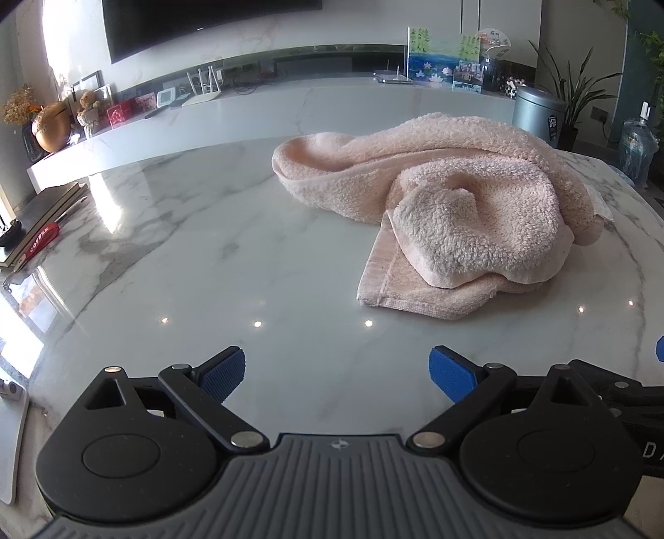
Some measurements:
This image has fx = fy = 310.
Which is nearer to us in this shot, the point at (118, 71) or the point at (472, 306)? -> the point at (472, 306)
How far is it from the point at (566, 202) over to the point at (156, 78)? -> ~75.4 inches
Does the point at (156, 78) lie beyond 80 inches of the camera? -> no
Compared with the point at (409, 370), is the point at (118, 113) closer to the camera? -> no
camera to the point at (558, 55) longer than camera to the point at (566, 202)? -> yes
